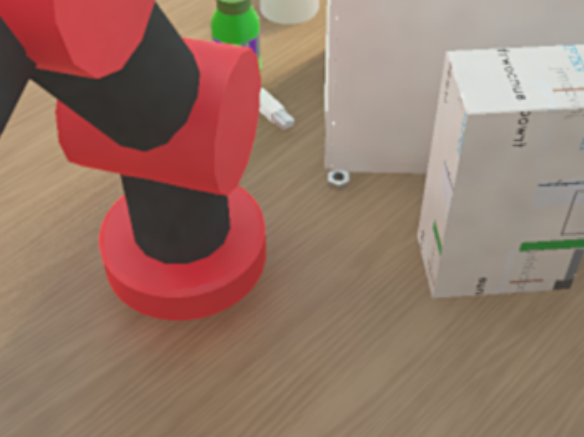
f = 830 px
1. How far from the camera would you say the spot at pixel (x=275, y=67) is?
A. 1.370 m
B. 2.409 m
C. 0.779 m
C.
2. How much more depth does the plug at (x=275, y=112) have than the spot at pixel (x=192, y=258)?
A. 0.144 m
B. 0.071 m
A.
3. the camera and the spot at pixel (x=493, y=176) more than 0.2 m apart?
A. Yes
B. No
A.
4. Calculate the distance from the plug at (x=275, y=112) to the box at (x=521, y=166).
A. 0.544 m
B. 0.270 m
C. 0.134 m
B.
